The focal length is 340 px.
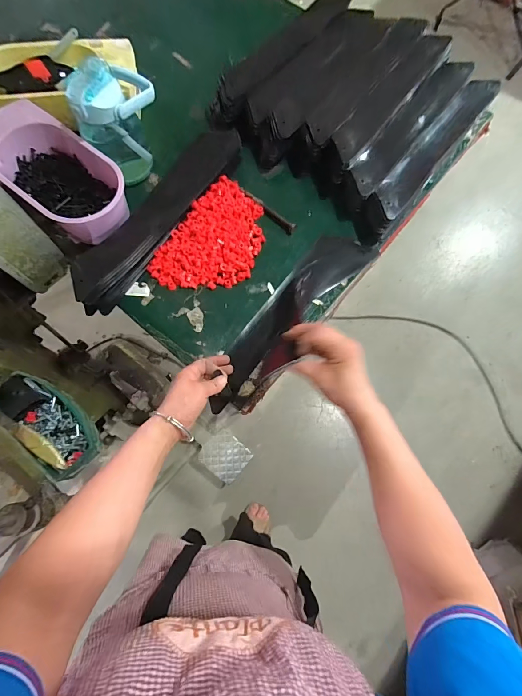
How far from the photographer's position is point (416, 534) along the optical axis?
0.350 metres

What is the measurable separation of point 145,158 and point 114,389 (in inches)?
27.80

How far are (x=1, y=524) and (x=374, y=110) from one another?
85.5 centimetres

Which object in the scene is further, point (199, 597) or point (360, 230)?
point (360, 230)

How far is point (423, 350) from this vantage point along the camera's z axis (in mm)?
1390

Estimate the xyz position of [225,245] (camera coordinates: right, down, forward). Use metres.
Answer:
(-0.063, -0.183, 0.603)

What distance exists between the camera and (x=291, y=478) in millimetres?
1281

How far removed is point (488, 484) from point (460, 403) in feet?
0.991

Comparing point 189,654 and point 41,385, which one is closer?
point 189,654

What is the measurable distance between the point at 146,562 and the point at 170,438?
0.299 metres

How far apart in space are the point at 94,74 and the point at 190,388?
51.5 cm

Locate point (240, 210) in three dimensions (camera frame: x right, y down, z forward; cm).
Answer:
(-3.8, -25.9, 63.8)

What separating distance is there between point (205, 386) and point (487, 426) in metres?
1.299

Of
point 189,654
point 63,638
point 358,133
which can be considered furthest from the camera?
point 358,133

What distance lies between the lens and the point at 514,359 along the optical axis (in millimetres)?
1398

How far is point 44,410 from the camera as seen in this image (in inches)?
20.89

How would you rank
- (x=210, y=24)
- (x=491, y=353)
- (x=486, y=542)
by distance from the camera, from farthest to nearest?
(x=491, y=353) → (x=486, y=542) → (x=210, y=24)

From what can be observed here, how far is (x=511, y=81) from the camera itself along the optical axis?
1893 mm

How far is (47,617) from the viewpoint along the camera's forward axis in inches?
10.96

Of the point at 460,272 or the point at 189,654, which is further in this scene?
the point at 460,272

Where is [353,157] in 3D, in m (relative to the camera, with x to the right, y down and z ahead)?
(0.167, -0.343, 0.608)

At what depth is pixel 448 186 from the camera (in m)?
1.544

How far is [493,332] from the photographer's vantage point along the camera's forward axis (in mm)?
1437
